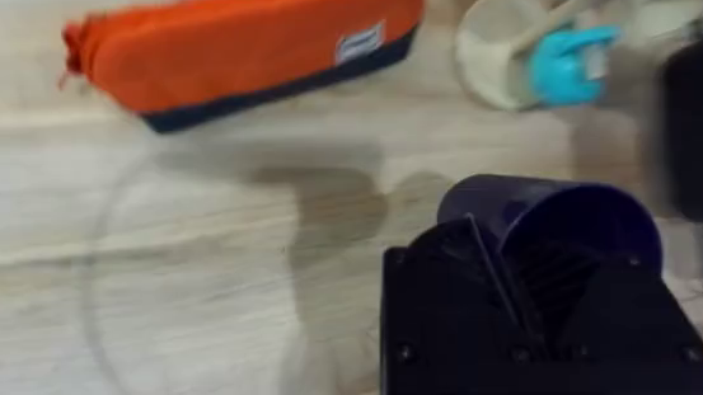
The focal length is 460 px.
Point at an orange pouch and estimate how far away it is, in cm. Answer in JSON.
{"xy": [211, 55], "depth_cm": 28.1}
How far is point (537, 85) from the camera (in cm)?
34.5
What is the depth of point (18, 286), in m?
0.317
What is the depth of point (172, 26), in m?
0.257
